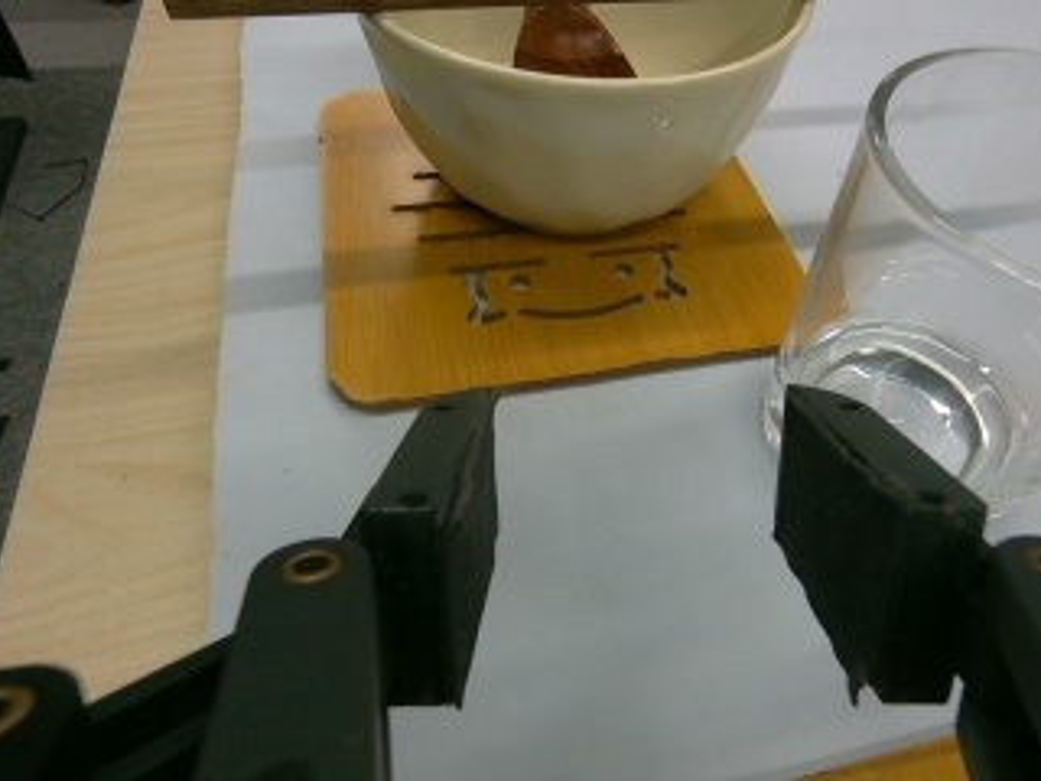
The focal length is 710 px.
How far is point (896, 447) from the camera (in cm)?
8.1
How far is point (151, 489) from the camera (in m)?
0.18
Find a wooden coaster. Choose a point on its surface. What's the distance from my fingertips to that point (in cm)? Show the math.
Where the fingertips would meet: pixel (640, 438), depth ≈ 11.4 cm
Wooden coaster: pixel (473, 301), depth ≈ 20.0 cm
Ahead = object depth − fingertip depth = 20.0 − 11.4 = 8.6 cm
Right of the fingertips ≈ -4.0 cm
Down from the fingertips ≈ -3.3 cm
Total distance = √(ahead² + right² + down²) = √(8.6² + (-4.0)² + (-3.3)²) = 10.0 cm
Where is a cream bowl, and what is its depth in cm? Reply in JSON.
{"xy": [574, 154], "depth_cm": 16.5}
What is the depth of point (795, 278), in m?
0.21
